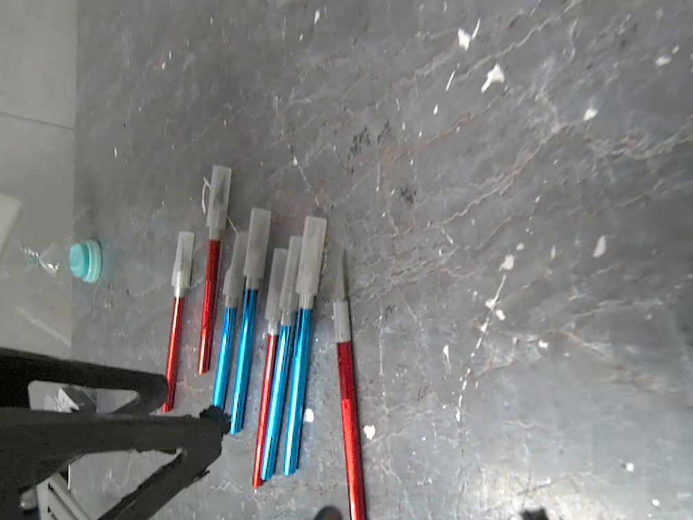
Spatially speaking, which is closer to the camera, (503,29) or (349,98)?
(503,29)

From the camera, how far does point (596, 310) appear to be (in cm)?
15.1

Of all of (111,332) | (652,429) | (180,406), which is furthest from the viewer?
(111,332)

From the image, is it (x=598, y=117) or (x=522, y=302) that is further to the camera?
(x=522, y=302)

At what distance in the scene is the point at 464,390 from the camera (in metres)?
0.19

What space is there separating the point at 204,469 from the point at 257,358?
125 millimetres

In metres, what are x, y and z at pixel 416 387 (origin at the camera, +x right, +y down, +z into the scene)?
(0.034, 0.056, 0.214)

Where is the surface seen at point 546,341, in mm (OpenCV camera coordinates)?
(77, 29, 165)

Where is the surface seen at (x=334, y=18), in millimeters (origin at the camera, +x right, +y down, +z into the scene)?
(-4, -125, 265)

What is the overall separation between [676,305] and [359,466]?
0.560 ft

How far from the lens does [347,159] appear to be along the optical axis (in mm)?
255

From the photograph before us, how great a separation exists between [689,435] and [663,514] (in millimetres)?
27

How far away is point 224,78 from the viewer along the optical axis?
0.36 m

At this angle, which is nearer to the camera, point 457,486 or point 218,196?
point 457,486

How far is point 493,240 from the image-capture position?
0.604 ft

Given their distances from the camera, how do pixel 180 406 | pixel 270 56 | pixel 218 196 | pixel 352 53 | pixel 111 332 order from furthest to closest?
pixel 111 332 → pixel 180 406 → pixel 218 196 → pixel 270 56 → pixel 352 53

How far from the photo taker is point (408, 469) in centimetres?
21.7

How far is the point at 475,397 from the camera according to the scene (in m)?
0.19

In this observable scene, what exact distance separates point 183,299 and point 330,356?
178mm

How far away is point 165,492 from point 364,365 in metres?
0.10

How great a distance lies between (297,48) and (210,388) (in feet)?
0.75

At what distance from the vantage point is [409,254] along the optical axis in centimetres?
21.9

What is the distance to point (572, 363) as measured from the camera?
15.7 cm
